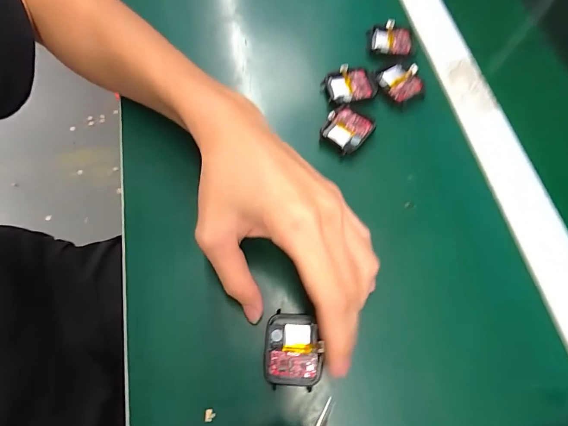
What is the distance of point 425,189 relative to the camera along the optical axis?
27.7 centimetres

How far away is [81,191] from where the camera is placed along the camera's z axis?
1102 millimetres

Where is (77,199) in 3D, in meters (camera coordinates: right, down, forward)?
(-0.676, -0.045, 1.106)

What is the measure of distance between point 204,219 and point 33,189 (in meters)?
1.14

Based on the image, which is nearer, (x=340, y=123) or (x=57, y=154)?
(x=340, y=123)

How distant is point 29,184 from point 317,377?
1.19 metres

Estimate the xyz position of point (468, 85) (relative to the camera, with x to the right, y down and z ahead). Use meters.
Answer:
(0.175, -0.122, 0.320)

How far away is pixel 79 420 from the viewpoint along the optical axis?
1.180 ft

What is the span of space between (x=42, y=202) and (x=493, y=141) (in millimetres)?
1238

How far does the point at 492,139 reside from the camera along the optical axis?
296 mm

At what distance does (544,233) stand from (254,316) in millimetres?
240

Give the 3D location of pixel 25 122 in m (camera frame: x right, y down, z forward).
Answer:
(-0.838, -0.295, 1.093)

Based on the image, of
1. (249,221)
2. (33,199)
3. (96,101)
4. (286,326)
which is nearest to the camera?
(249,221)

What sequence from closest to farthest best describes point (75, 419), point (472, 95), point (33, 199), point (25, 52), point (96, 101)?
point (25, 52), point (472, 95), point (75, 419), point (33, 199), point (96, 101)

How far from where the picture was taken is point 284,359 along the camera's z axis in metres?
0.22

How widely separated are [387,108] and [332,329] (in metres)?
0.21

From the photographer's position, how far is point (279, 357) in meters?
0.22

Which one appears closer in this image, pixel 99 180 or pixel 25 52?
pixel 25 52

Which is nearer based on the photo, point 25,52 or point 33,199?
point 25,52

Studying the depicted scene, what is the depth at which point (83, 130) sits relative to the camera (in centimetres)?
119.2

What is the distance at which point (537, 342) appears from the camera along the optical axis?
23.4 centimetres

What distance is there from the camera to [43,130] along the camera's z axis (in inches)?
44.01

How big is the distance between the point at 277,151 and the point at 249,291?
3.66 inches
